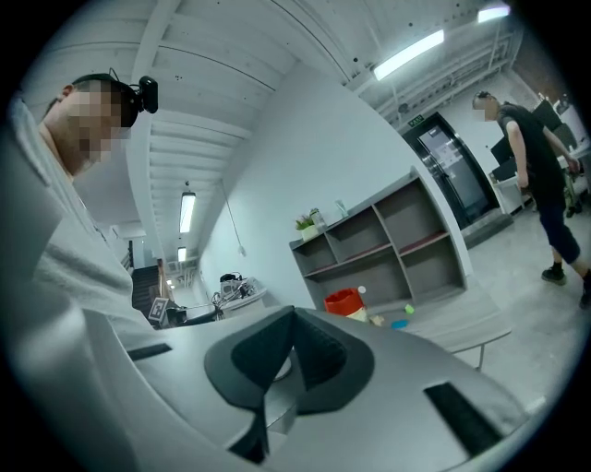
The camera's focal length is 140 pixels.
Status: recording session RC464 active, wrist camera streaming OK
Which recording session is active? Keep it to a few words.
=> Session RC464
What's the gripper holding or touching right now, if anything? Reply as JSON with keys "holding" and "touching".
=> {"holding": null, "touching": null}
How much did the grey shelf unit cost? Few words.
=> Can't tell from the photo.
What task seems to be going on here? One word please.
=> Demonstration
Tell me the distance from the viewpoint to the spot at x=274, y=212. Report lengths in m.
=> 1.27m
